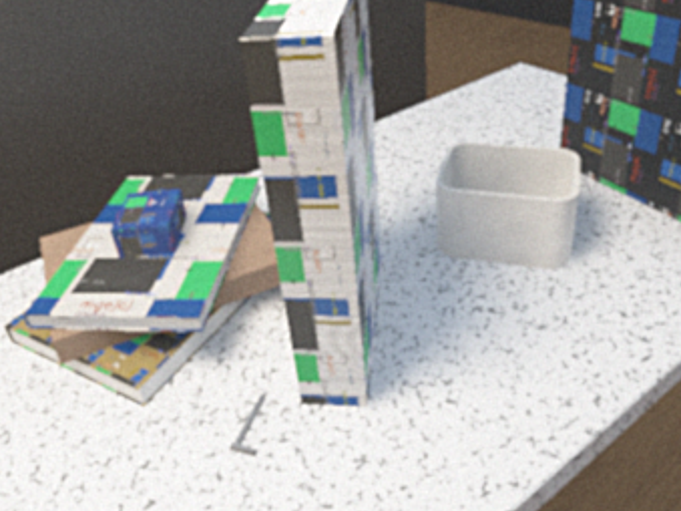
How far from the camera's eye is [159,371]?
1.746ft

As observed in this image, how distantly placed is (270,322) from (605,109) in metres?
0.423

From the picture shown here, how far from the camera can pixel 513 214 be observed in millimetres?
591

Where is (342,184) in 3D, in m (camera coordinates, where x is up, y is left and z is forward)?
(0.044, -0.001, 0.384)

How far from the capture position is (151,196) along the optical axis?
602mm

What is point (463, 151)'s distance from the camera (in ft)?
2.210

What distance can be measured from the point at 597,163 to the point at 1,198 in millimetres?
786

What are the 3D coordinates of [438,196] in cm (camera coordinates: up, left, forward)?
(5.8, -9.5, 61.4)

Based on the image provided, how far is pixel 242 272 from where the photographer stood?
1.884 feet

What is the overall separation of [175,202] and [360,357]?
24.0 centimetres

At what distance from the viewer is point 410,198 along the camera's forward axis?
737mm

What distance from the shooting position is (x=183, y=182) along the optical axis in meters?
0.684

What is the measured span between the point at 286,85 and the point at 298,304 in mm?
163

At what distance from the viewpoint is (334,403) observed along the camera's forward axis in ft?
1.663
